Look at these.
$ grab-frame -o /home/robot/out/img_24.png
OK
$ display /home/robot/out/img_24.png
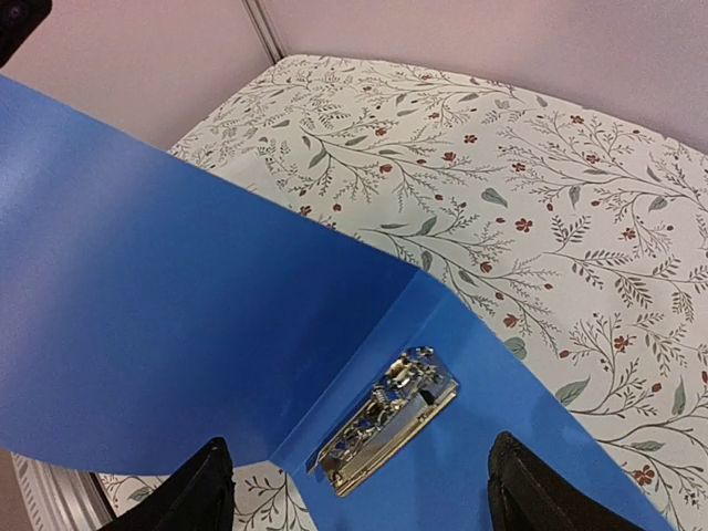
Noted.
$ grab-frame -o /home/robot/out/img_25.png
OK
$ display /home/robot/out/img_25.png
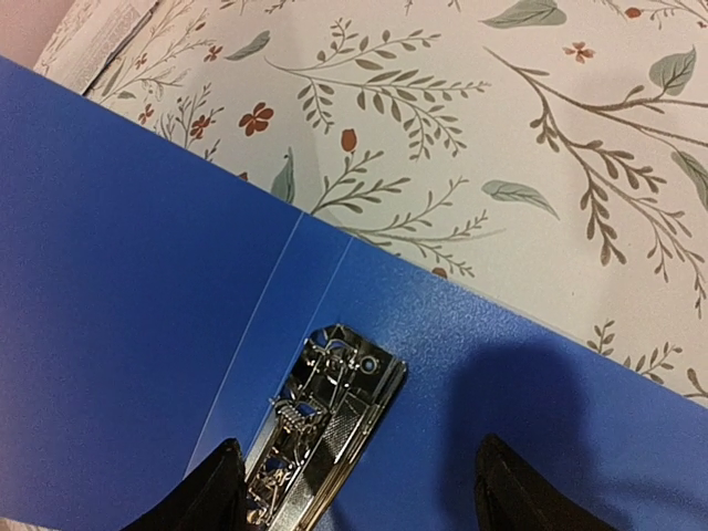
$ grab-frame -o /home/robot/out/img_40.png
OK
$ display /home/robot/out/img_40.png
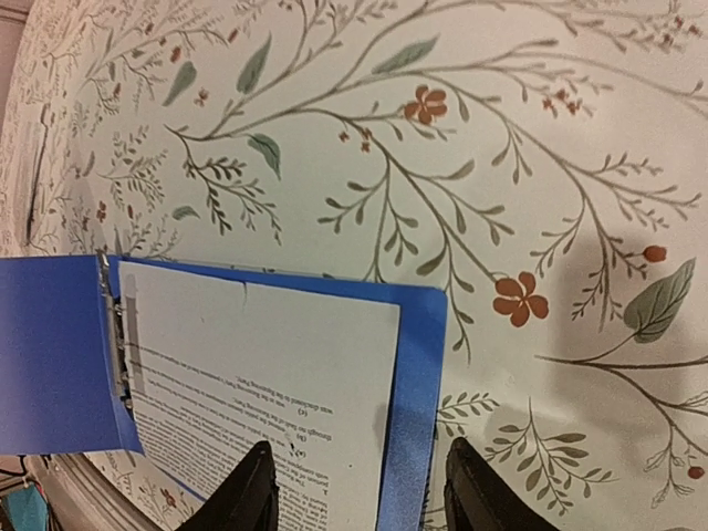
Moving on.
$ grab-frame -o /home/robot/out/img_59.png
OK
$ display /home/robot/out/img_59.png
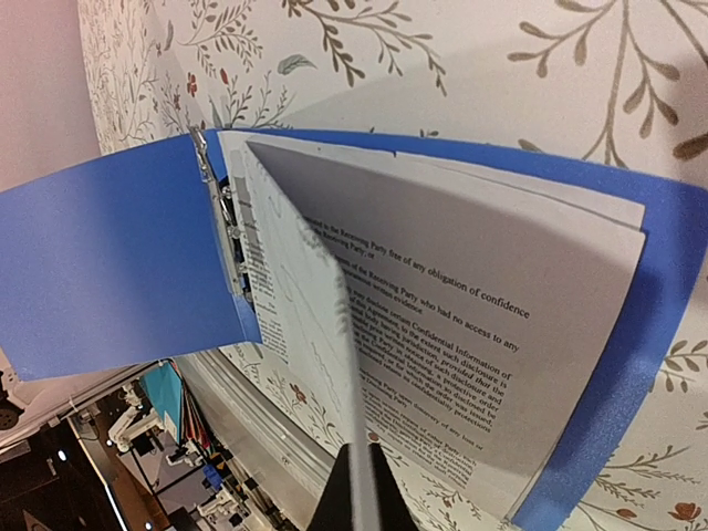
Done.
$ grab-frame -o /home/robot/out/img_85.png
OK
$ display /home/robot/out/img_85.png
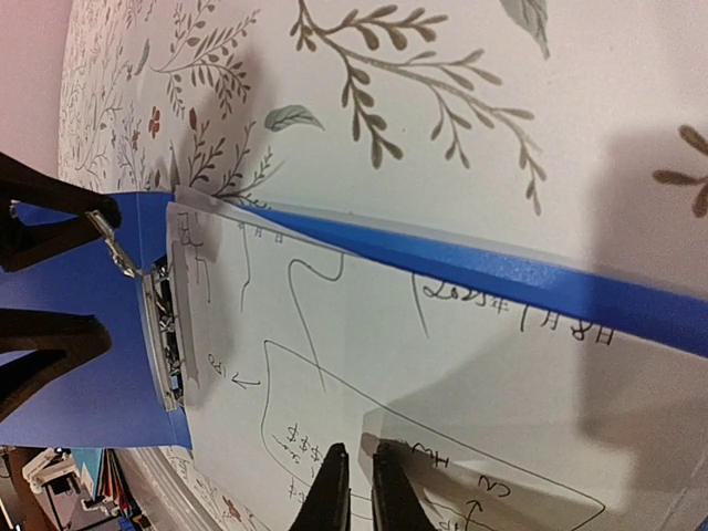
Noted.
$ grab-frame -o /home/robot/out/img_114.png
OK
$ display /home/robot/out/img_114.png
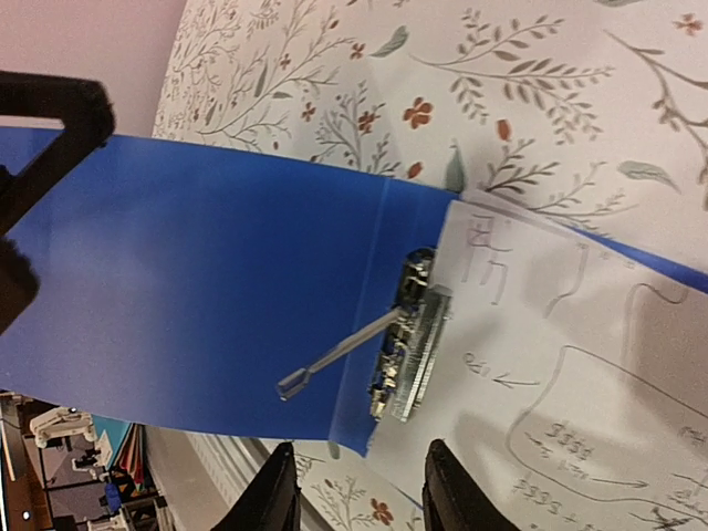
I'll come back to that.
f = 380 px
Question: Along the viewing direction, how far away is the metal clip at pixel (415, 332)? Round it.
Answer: about 17 centimeters

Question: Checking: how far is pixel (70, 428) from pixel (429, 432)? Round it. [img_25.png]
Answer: about 12 centimeters

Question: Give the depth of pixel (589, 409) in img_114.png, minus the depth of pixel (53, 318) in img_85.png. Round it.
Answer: 3 centimeters

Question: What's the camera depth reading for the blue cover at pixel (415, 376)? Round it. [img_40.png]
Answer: about 13 centimeters

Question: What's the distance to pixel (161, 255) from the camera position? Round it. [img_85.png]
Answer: about 16 centimeters

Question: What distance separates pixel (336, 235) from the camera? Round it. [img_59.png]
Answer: about 16 centimeters

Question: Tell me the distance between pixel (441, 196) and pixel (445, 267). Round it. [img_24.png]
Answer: about 9 centimeters

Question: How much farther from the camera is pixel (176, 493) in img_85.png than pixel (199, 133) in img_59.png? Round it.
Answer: 10 centimeters

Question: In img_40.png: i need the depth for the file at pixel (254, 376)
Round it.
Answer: about 17 centimeters

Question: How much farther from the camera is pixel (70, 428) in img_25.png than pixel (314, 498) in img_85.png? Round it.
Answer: 3 centimeters

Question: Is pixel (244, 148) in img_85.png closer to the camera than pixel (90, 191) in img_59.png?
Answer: yes

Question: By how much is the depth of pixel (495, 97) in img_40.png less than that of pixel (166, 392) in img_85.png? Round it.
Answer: 5 centimeters

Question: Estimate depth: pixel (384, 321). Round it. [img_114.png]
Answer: about 17 centimeters

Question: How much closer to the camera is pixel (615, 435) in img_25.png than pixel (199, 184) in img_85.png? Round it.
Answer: 5 centimeters

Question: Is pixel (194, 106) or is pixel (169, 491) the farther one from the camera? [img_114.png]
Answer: pixel (169, 491)

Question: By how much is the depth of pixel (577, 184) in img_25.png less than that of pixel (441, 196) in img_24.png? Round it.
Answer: 28 centimeters

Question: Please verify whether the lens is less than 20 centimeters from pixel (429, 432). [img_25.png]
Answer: yes

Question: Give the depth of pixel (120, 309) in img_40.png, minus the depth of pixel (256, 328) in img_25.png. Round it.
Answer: 9 centimeters

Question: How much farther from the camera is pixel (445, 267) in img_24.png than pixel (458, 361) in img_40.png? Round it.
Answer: 20 centimeters

